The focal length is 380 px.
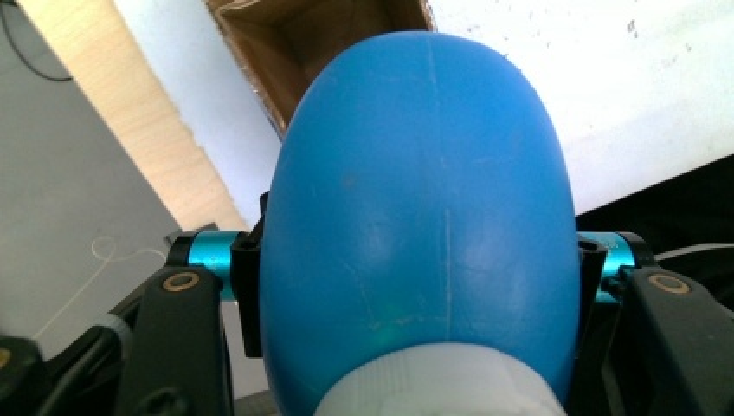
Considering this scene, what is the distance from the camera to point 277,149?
383mm

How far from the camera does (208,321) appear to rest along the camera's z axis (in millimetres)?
62

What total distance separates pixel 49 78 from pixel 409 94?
1369 mm

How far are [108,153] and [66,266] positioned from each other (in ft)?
1.509

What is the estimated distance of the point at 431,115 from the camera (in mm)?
68

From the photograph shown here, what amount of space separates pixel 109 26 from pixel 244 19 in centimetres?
22.5

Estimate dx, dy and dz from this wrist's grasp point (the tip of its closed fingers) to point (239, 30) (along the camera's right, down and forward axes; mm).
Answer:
(-80, -99, 93)

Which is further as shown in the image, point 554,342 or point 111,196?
point 111,196

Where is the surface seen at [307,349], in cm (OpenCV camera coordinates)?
(-1.0, 2.4, 6.4)

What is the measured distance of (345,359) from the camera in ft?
0.201

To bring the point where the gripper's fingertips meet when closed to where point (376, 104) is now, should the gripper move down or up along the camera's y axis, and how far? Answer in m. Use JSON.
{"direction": "up", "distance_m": 0.021}

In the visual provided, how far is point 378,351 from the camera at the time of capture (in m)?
0.060

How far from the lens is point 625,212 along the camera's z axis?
46.1cm

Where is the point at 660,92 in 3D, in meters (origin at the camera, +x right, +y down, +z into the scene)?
(0.280, -0.110, 0.356)

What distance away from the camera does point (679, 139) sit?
1.225 ft

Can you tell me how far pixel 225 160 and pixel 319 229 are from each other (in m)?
0.356

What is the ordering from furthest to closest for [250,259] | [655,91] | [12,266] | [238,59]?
[12,266], [655,91], [238,59], [250,259]

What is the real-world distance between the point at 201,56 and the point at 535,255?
37.2 centimetres

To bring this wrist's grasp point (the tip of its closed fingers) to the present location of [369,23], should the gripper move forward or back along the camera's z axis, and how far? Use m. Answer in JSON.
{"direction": "forward", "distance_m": 0.221}

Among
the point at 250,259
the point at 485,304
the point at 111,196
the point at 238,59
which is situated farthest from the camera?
the point at 111,196

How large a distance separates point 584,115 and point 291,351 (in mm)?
392

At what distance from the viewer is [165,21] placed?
13.42 inches

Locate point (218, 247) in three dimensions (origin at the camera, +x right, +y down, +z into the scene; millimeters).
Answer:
(-35, 9, 88)

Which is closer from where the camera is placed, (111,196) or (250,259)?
(250,259)

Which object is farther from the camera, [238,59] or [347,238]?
[238,59]

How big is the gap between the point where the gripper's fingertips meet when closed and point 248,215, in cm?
33.5

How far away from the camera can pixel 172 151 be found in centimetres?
39.5
